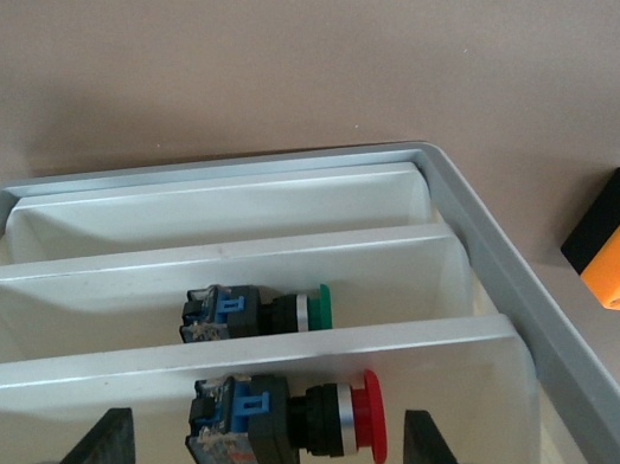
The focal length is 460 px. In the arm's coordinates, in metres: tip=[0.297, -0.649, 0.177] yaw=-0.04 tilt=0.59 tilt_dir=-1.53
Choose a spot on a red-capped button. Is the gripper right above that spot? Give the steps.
Red-capped button: at (288, 423)
Spot straight below the gripper: (268, 377)
Error right in the picture ≈ 0.007 m
Error up in the picture ≈ -0.011 m
Picture right, in the arm's axes = (cos(yaw), sin(yaw)) = (cos(-0.04), sin(-0.04)) = (0.999, -0.040)
Picture up, in the arm's axes = (-sin(yaw), cos(yaw)) = (0.040, 0.999)
Move = error right * picture right + error up * picture up = 0.007 * (0.999, -0.040) + (-0.011) * (0.040, 0.999) = (0.007, -0.011) m
Target = tip + move = (0.297, -0.649) + (0.007, -0.011) = (0.304, -0.660) m
Length of the move = sqrt(0.007^2 + (-0.011)^2) = 0.013 m
Lined up (within 0.02 m)? 0.013 < 0.02, so yes
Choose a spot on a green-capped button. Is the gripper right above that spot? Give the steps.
Green-capped button: at (259, 313)
Spot straight below the gripper: (268, 377)
Error right in the picture ≈ -0.005 m
Error up in the picture ≈ -0.016 m (measured in the arm's xy plane; from this camera angle, the point appears above the landing spot)
Picture right, in the arm's axes = (cos(yaw), sin(yaw)) = (cos(-0.04), sin(-0.04)) = (0.999, -0.040)
Picture up, in the arm's axes = (-sin(yaw), cos(yaw)) = (0.040, 0.999)
Move = error right * picture right + error up * picture up = -0.005 * (0.999, -0.040) + (-0.016) * (0.040, 0.999) = (-0.006, -0.016) m
Target = tip + move = (0.297, -0.649) + (-0.006, -0.016) = (0.291, -0.665) m
Length of the move = sqrt((-0.006)^2 + (-0.016)^2) = 0.017 m
Lined up (within 0.02 m)? 0.017 < 0.02, so yes
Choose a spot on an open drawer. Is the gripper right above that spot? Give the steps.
Open drawer: at (484, 270)
Spot straight below the gripper: (268, 377)
Error right in the picture ≈ 0.103 m
Error up in the picture ≈ 0.011 m
Picture right, in the arm's axes = (cos(yaw), sin(yaw)) = (cos(-0.04), sin(-0.04)) = (0.999, -0.040)
Picture up, in the arm's axes = (-sin(yaw), cos(yaw)) = (0.040, 0.999)
Move = error right * picture right + error up * picture up = 0.103 * (0.999, -0.040) + 0.011 * (0.040, 0.999) = (0.103, 0.007) m
Target = tip + move = (0.297, -0.649) + (0.103, 0.007) = (0.400, -0.642) m
Length of the move = sqrt(0.103^2 + 0.007^2) = 0.103 m
Lined up (within 0.02 m)? 0.103 >= 0.02, so no
